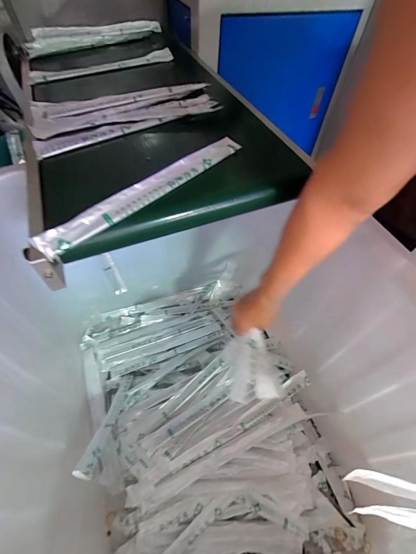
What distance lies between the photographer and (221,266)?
0.742m

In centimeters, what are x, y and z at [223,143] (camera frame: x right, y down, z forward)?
(2.1, -18.0, 38.1)

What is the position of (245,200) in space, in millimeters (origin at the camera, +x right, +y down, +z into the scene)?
(47, -95, 352)

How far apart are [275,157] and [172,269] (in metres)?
0.384

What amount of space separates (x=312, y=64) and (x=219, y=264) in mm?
556

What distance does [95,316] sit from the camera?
70.3cm

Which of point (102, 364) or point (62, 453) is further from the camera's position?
point (102, 364)

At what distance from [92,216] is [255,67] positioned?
61.9cm

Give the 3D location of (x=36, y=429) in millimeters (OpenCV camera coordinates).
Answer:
(-242, 215, 401)

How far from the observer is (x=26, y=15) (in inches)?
27.09

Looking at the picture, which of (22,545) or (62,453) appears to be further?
(62,453)

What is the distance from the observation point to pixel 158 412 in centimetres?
52.0

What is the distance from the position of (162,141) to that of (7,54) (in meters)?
0.571

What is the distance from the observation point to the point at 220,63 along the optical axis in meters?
0.636

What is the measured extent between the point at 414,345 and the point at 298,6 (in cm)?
73.6

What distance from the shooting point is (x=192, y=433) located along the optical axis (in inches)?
18.95

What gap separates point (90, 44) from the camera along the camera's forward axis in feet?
2.109

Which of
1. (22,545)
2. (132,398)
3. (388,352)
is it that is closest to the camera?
(22,545)

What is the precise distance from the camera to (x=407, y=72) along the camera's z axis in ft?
0.561

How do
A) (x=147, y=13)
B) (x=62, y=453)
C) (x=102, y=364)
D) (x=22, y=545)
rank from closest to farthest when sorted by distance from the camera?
(x=22, y=545) < (x=62, y=453) < (x=102, y=364) < (x=147, y=13)

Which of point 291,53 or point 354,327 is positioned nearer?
point 354,327

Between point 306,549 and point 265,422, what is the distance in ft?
0.770

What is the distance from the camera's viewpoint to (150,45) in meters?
0.684
